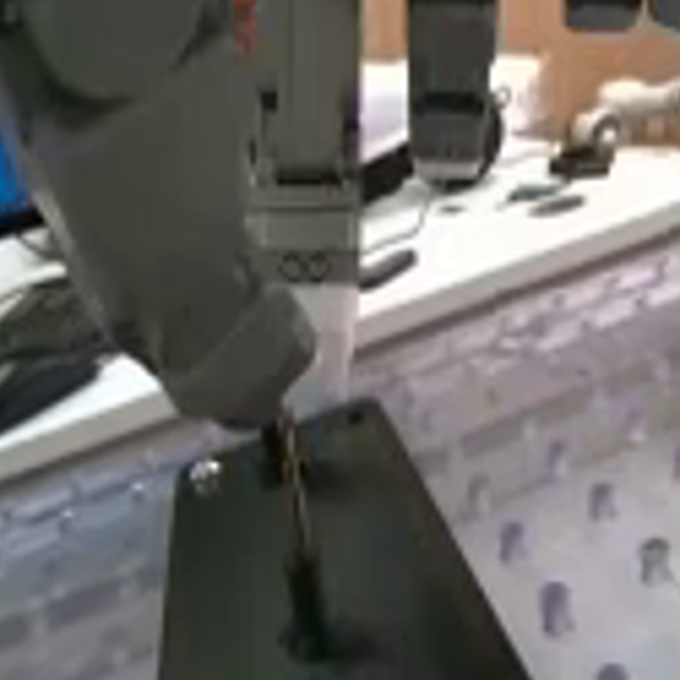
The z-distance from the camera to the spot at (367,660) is 0.15 m.
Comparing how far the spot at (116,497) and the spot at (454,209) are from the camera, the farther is the spot at (454,209).
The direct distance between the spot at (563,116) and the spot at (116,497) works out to 2.54 m.
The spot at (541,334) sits 0.29 m from the camera.
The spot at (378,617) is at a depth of 0.16 m.
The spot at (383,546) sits 0.18 m from the camera.
